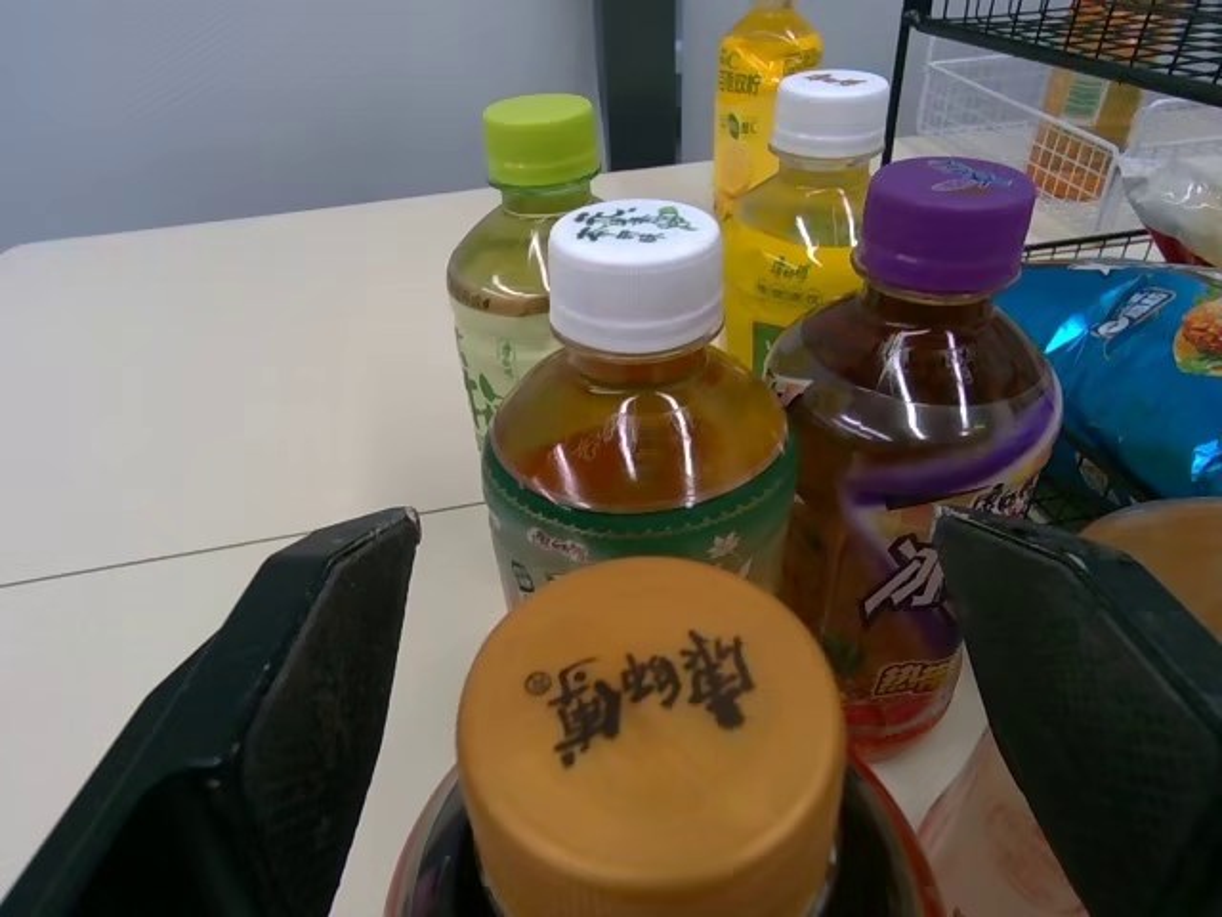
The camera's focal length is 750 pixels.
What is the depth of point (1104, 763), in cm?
6.7
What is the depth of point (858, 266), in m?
0.149
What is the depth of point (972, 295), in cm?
13.6
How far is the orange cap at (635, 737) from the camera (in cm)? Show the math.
Physical span ≈ 3.1 cm
Opposite edges: (457, 737), (844, 737)
Apparent span = 844 - 457 = 387 px
Depth = focal length · physical span / apparent span = 750 · 3.1 / 387 = 6.0 cm
